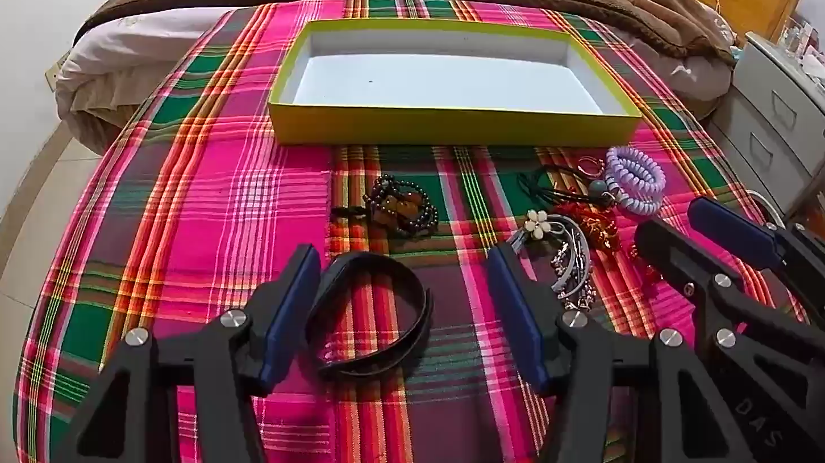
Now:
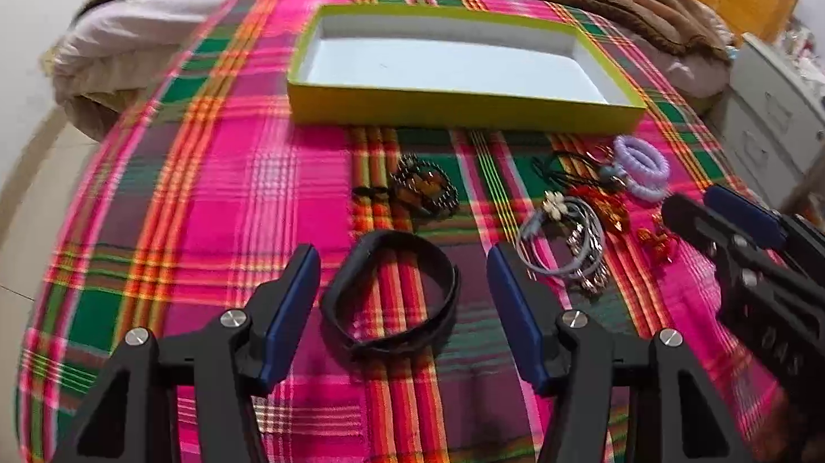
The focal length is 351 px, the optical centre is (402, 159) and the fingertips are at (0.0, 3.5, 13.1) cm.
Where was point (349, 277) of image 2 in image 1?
[321, 300]
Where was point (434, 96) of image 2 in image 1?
[419, 113]
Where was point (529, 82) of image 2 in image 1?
[520, 94]
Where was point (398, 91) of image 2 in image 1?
[382, 108]
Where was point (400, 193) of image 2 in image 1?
[375, 215]
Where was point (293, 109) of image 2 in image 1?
[276, 129]
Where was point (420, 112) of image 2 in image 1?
[404, 129]
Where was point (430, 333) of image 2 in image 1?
[398, 357]
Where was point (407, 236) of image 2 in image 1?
[381, 259]
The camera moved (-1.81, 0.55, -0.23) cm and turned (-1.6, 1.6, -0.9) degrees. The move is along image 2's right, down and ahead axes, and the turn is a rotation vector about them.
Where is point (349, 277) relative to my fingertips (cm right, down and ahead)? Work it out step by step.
In image 1: (321, 300)
Lens distortion: too large to triangulate
Estimated depth ≈ 14.7 cm
Right of the camera ≈ -2.3 cm
Down from the camera ≈ 5.2 cm
Offset = (right, down, depth) − fingertips = (-2.3, 5.2, 14.7) − (0.0, 3.5, 13.1) = (-2.3, 1.7, 1.6) cm
Is that point where the fingertips would close? no
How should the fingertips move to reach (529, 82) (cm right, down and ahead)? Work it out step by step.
In image 1: (520, 94)
Lens distortion: too large to triangulate
Estimated depth ≈ 29.6 cm
Right of the camera ≈ 11.5 cm
Down from the camera ≈ -7.0 cm
Offset = (right, down, depth) − fingertips = (11.5, -7.0, 29.6) − (0.0, 3.5, 13.1) = (11.5, -10.5, 16.5) cm
Is that point where the fingertips would close? no
